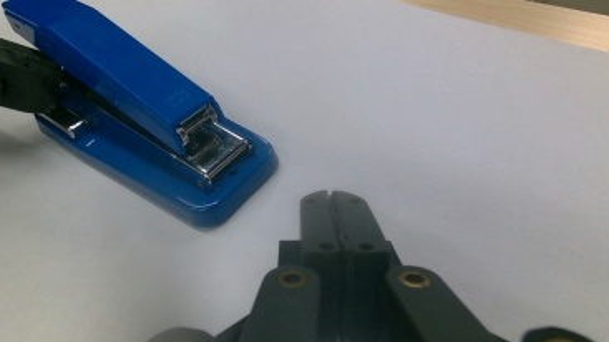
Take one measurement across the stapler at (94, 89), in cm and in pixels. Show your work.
Actual span ~ 13.9 cm
Edges: (0, 38), (263, 183)
Apparent span = sqrt((263 - 0)**2 + (183 - 38)**2) = 300 px
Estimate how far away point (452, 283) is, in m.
0.13
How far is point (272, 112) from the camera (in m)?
0.19
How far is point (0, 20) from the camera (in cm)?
27.8
